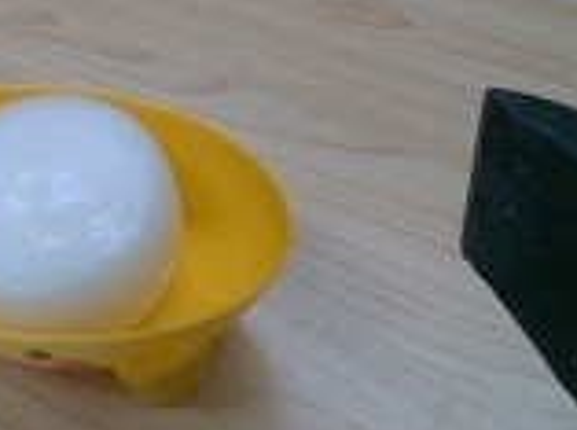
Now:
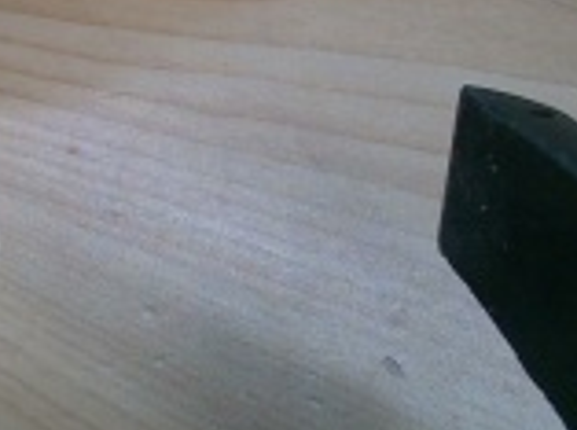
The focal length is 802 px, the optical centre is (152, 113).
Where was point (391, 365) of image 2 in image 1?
out of view
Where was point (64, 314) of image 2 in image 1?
out of view
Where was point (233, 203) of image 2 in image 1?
out of view
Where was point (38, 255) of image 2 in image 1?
out of view
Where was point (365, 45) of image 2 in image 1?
out of view
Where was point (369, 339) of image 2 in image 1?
out of view
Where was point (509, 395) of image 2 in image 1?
out of view
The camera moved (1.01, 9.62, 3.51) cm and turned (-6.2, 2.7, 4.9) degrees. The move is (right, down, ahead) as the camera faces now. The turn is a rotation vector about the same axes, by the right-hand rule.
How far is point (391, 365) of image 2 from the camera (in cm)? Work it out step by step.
Match in image 1: out of view, so can't triangulate
Depth by eye ≈ 13.1 cm
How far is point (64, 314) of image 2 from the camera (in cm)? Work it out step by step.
Match in image 1: out of view, so can't triangulate
Depth by eye ≈ 14.3 cm
